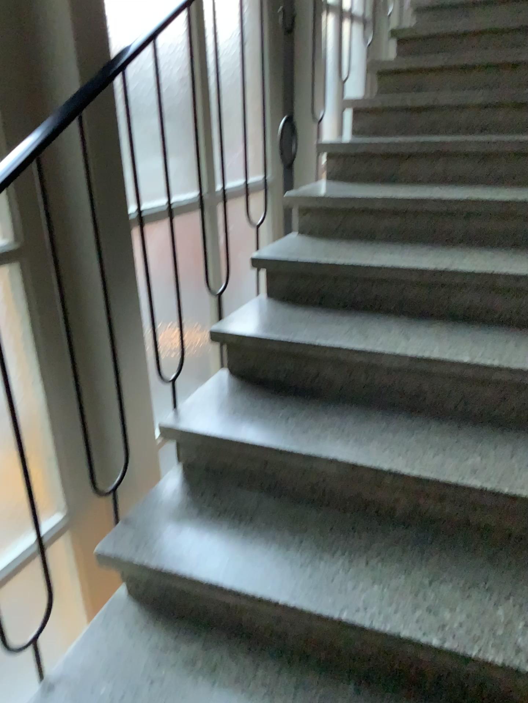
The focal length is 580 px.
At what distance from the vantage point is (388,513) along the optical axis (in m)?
1.41

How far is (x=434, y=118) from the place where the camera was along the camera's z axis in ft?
8.01

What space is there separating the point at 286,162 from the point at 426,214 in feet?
3.41

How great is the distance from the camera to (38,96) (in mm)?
1513

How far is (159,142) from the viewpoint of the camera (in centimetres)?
221

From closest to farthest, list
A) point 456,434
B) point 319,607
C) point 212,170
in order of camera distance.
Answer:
point 319,607 < point 456,434 < point 212,170

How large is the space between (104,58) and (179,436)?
1.01m

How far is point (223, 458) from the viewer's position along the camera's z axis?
5.03ft

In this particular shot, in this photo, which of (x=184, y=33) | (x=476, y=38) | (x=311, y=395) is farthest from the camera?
(x=476, y=38)

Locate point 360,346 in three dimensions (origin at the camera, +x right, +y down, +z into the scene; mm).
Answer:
(276, 6, 1654)

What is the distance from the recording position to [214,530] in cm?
142

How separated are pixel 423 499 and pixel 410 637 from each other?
316 mm

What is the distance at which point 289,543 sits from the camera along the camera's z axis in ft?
4.47

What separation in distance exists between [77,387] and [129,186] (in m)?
0.63

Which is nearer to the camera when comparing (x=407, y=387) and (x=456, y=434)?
(x=456, y=434)

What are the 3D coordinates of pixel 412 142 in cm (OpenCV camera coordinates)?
(61, -82, 239)

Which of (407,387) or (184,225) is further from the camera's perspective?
(184,225)

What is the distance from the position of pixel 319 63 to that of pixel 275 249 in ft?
3.88

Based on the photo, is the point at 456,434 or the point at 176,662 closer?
the point at 176,662

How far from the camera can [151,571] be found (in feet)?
4.29

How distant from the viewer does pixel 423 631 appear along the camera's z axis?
1114 millimetres

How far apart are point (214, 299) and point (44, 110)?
1.18 metres

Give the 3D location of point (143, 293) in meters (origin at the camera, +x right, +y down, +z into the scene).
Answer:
(-0.32, -0.13, 1.54)
